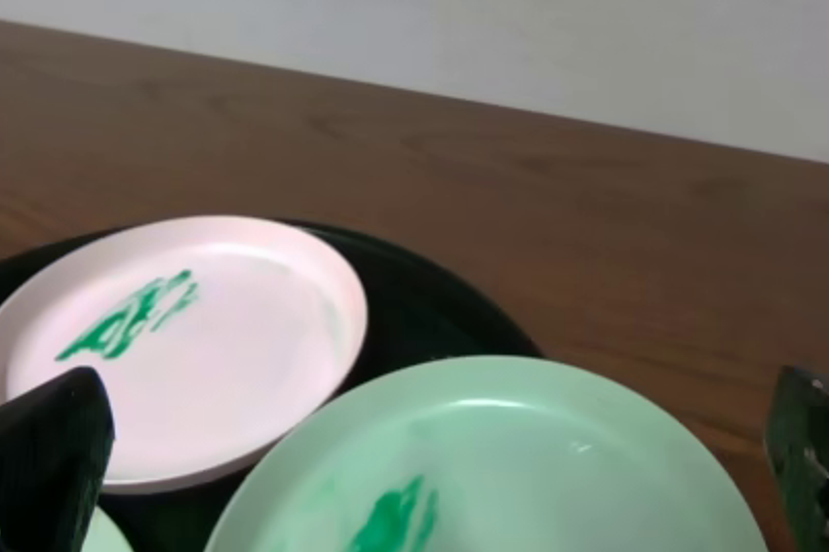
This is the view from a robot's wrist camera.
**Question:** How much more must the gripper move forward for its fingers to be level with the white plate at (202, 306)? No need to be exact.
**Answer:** Around 238 mm

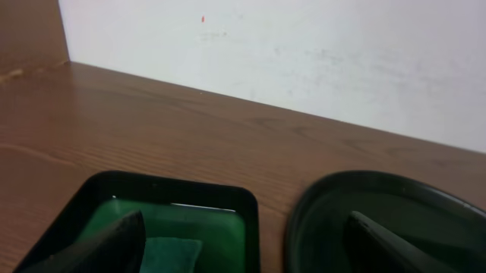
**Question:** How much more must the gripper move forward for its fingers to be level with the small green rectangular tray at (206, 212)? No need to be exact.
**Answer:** Around 161 mm

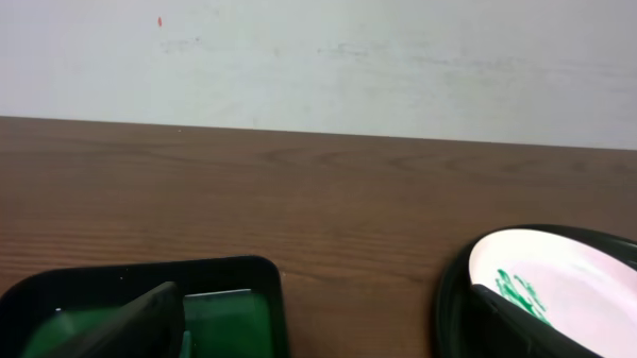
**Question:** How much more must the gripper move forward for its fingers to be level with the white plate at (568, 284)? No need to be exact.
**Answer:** Around 183 mm

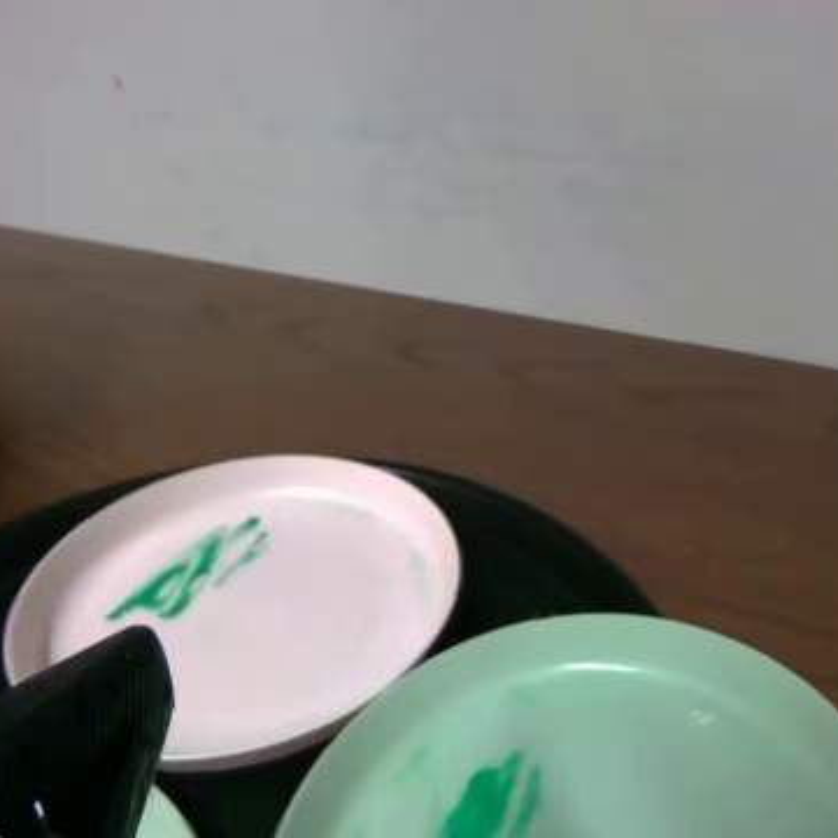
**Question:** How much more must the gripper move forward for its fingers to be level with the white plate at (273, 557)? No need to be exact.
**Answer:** Around 236 mm

